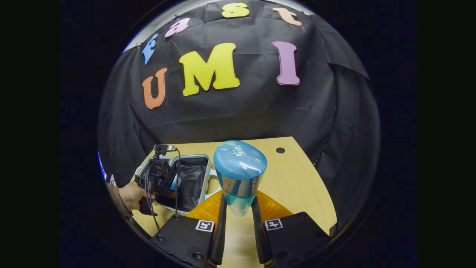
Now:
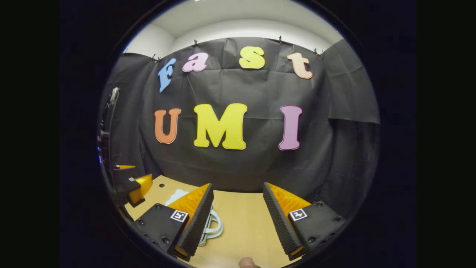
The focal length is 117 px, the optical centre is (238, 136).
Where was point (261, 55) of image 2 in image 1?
[245, 7]
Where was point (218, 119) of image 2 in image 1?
[206, 61]
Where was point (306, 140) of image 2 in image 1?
[306, 78]
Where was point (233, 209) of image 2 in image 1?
hidden
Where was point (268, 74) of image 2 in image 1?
[254, 19]
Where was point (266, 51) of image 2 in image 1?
[249, 5]
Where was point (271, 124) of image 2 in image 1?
[265, 58]
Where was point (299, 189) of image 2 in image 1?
[307, 133]
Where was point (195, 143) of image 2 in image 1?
[185, 93]
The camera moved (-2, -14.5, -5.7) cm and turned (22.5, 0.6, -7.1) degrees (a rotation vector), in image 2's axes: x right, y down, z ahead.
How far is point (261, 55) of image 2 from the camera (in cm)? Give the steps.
Match in image 1: (245, 7)
Lens distortion: too large to triangulate
Depth by eye ≈ 70.5 cm
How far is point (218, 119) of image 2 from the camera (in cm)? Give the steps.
Match in image 1: (206, 61)
Lens distortion: too large to triangulate
Depth by eye ≈ 76.7 cm
